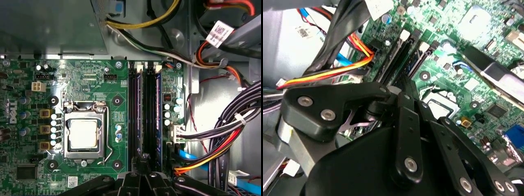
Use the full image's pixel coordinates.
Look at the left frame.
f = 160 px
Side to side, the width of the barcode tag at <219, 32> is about 1.3 cm.
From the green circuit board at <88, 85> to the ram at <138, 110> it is 6.7 cm.
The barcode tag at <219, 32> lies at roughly 12.4 cm from the camera.
